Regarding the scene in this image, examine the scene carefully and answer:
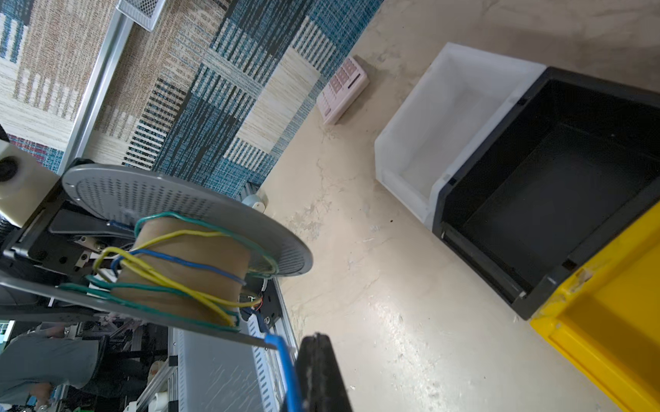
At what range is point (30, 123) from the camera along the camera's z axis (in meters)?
0.491

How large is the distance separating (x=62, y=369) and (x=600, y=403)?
123.40 inches

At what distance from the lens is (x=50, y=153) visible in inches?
21.08

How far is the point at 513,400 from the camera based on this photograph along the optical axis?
0.264m

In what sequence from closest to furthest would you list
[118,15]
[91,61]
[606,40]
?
[606,40] < [118,15] < [91,61]

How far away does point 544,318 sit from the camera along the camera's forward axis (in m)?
0.229

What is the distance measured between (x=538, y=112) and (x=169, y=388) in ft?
3.476

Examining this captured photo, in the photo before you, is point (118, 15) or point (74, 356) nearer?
point (118, 15)

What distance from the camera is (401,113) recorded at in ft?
1.159

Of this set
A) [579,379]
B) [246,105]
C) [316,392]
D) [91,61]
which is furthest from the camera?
[246,105]

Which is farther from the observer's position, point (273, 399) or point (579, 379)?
point (273, 399)

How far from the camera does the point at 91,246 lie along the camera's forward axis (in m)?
0.244

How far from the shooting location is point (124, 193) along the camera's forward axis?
0.157 metres

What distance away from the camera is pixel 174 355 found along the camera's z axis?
80.9 centimetres

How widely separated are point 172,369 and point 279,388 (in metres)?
0.528

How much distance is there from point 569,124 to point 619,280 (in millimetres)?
148

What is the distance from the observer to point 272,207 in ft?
2.166

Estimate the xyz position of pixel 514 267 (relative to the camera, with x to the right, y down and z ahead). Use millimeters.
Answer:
(196, 62, 289)

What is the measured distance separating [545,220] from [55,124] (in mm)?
849

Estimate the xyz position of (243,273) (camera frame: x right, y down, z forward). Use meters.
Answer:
(-0.066, 0.048, 0.193)

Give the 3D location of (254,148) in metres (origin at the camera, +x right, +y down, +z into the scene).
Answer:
(-0.220, -0.156, 0.739)

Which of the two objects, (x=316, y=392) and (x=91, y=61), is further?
(x=91, y=61)

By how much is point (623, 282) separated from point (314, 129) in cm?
53.4
